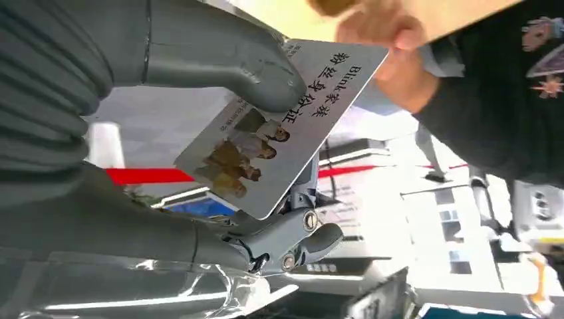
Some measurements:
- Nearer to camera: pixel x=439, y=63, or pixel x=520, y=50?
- Pixel x=520, y=50 is closer.
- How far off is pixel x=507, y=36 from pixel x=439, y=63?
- They're about 0.19 metres apart.
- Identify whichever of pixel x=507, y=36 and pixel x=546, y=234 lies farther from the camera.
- I'd go with pixel x=546, y=234.
